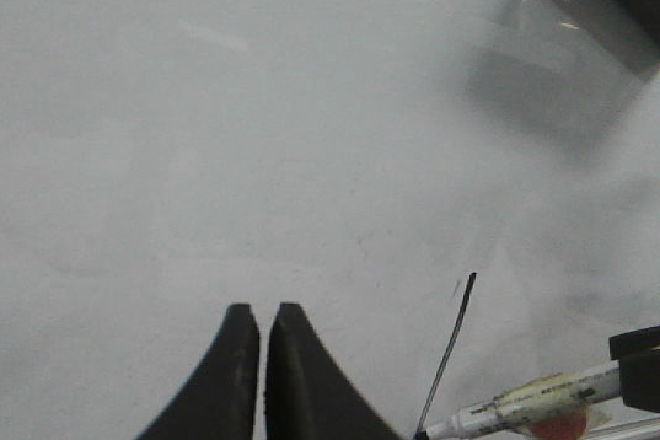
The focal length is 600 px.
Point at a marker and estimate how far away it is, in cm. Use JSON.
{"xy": [559, 395], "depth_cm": 28.3}
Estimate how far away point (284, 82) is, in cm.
19.9
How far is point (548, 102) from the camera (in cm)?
26.0
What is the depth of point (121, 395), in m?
0.218
